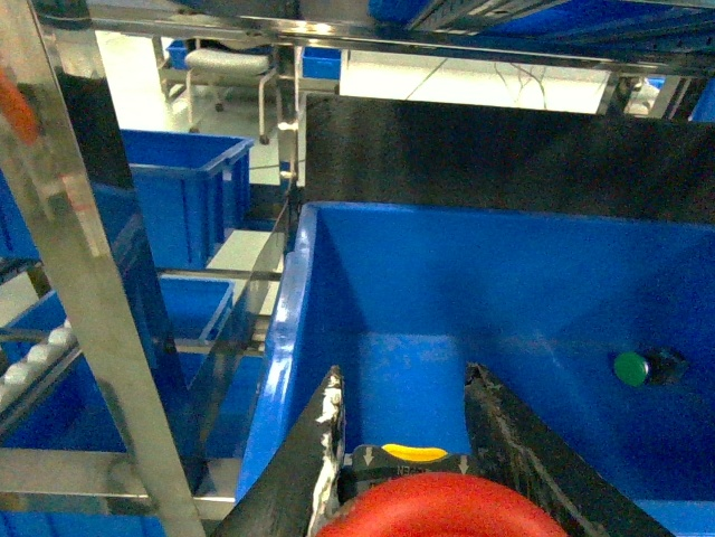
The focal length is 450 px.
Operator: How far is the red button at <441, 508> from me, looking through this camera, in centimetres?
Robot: 6.1 centimetres
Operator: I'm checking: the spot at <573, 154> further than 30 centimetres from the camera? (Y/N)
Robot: Y
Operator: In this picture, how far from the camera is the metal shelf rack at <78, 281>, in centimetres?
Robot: 21.8 centimetres
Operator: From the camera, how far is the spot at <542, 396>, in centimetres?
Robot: 48.7 centimetres
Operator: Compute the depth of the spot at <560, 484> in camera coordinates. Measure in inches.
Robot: 2.6 inches
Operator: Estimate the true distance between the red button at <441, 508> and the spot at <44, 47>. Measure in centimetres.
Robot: 19.0 centimetres
